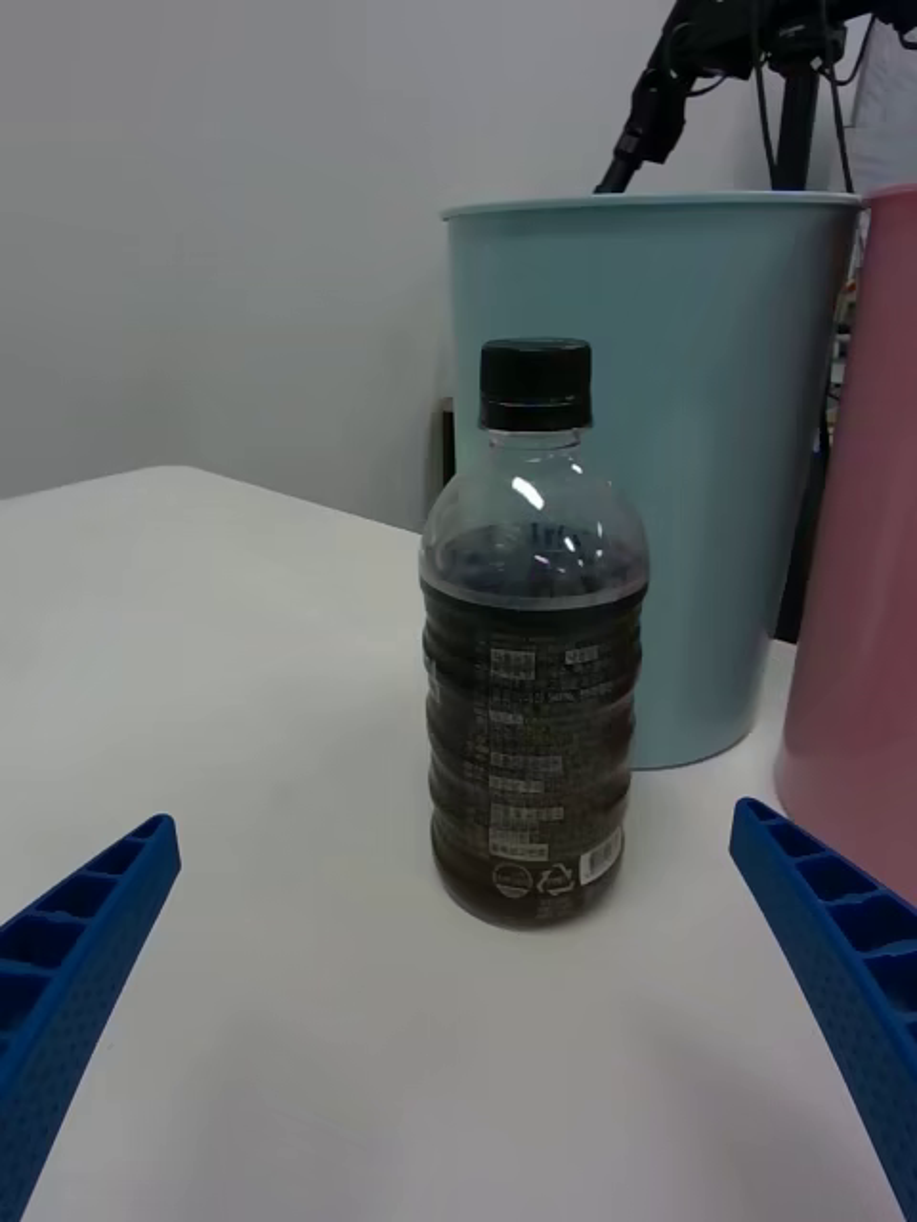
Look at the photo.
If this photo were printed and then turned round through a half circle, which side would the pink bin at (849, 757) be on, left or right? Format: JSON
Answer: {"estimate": "left"}
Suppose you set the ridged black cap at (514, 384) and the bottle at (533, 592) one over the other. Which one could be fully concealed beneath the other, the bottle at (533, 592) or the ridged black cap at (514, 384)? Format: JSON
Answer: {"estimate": "the ridged black cap"}
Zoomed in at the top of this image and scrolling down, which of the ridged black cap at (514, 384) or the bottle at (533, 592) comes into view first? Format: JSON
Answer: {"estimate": "the ridged black cap"}
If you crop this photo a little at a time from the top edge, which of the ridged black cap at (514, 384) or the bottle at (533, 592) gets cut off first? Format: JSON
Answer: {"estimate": "the ridged black cap"}
